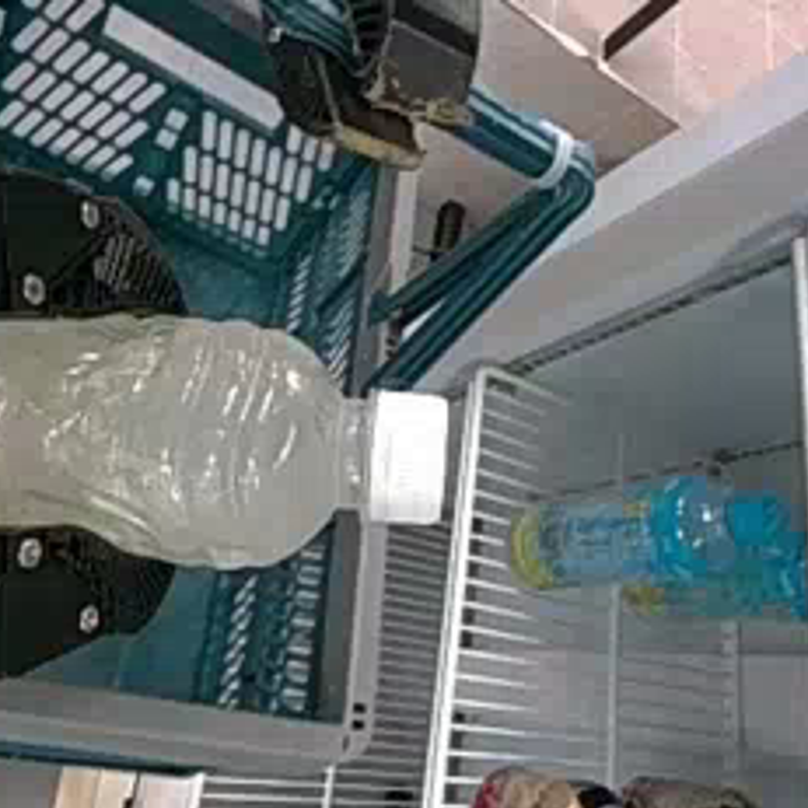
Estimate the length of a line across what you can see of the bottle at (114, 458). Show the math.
Physical size ≈ 4.4 cm
Edges: (109, 540), (124, 317)
Size in the image = √((124 - 109)² + (540 - 317)²) = 224 px
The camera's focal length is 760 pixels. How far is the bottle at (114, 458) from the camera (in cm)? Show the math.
Depth = focal length · physical size / size in the image = 760 · 4.4 / 224 = 14.9 cm
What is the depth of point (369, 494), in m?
0.158
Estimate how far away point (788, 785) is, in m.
0.637
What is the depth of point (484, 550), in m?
0.646
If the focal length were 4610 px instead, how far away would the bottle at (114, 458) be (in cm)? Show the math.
Depth = focal length · physical size / size in the image = 4610 · 4.4 / 224 = 90.6 cm
